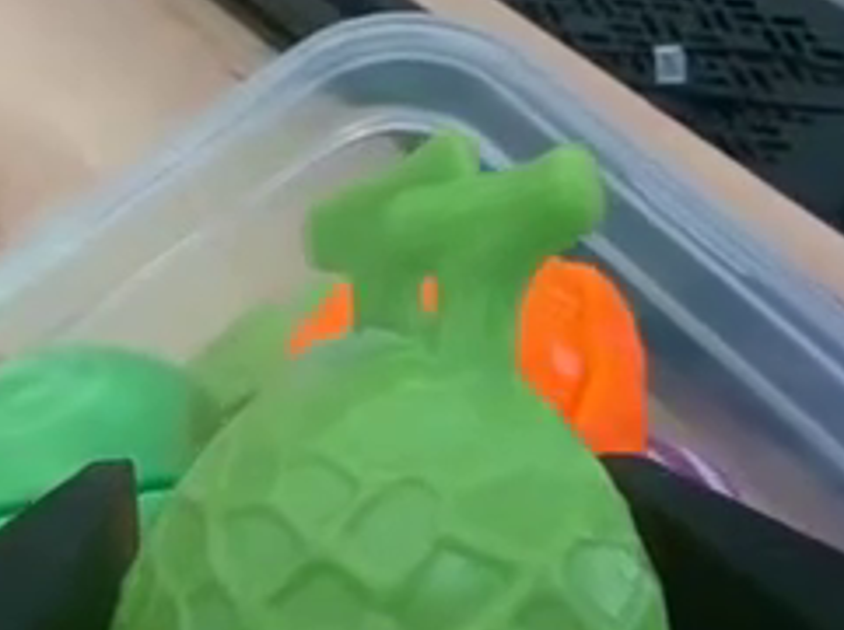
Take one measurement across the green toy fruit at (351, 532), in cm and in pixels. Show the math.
Actual size ≈ 3.3 cm
Edge pixels: (155, 532), (632, 532)
Size in pixels = 632 - 155 = 477 px
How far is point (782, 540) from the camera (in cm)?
8.4
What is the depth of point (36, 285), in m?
0.16
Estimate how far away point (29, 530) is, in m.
0.09
